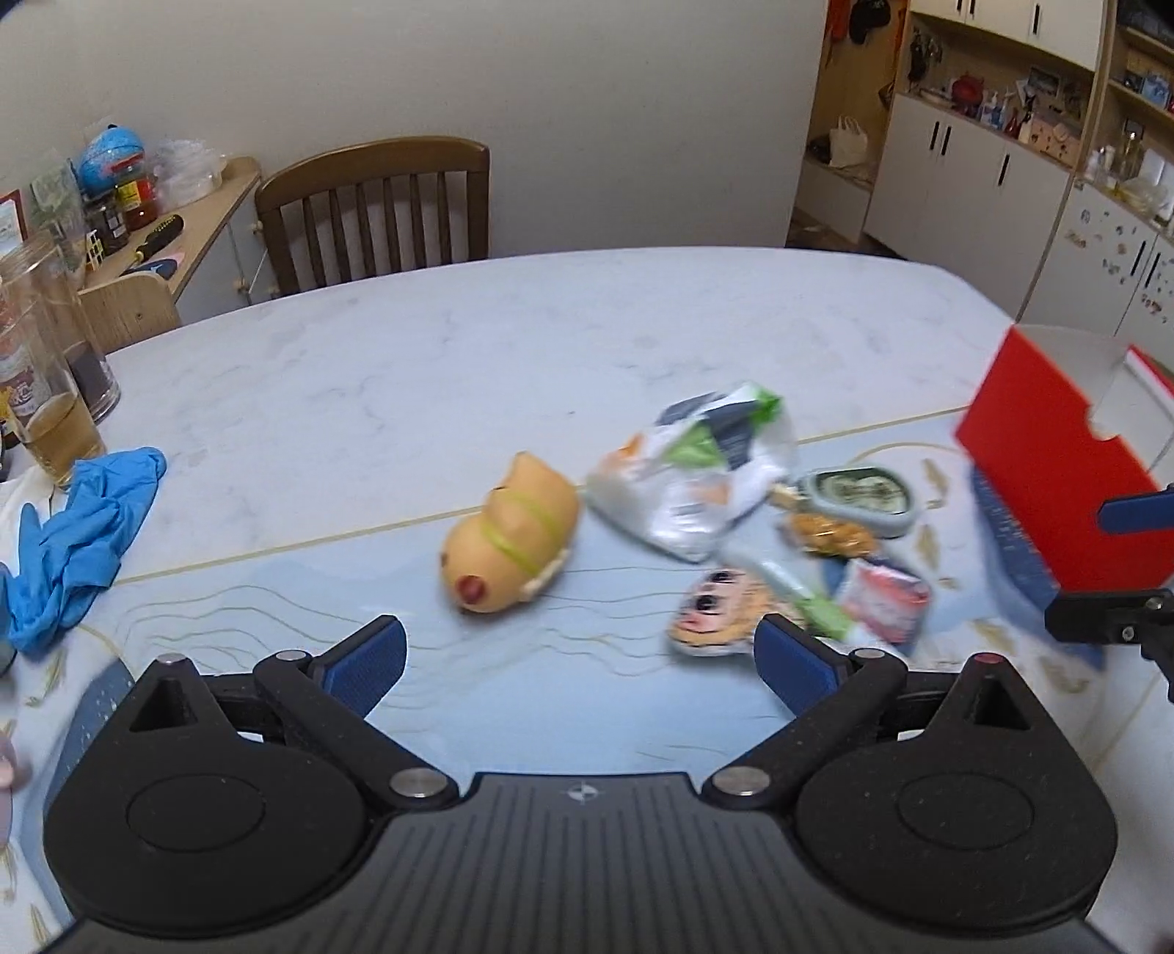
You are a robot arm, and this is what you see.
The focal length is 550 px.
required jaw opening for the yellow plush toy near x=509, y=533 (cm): 4.5
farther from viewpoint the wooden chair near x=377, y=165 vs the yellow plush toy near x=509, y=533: wooden chair
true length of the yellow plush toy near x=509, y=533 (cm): 7.7
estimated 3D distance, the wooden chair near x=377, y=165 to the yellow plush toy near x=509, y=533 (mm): 939
